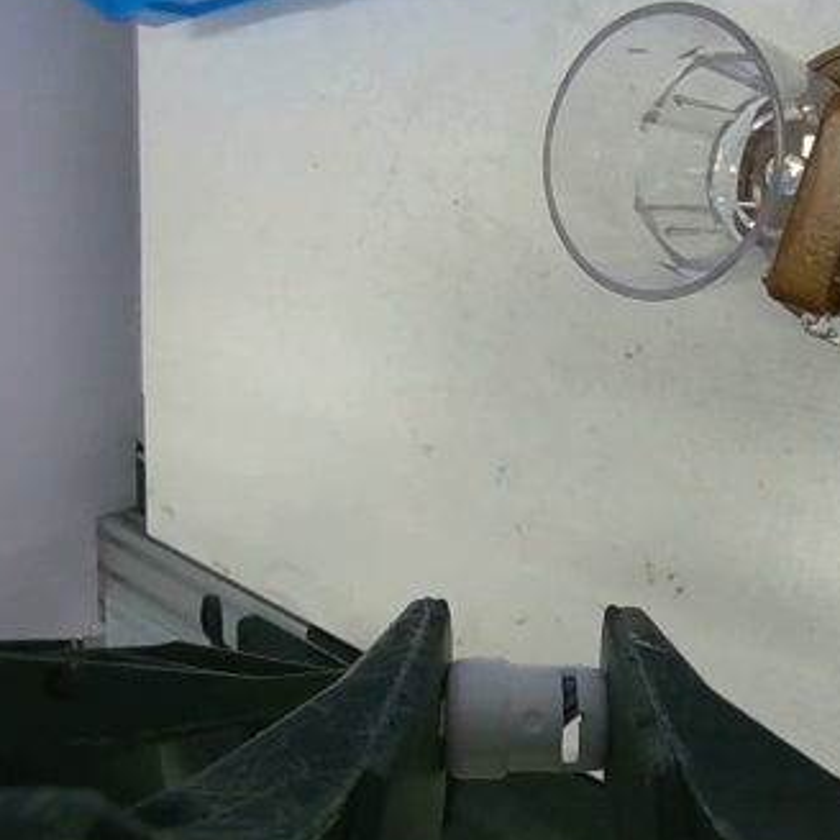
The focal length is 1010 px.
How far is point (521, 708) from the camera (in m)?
0.125
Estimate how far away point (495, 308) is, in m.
0.498
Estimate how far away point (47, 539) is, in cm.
75.3
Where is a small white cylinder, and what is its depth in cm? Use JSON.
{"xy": [526, 718], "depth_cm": 12.5}
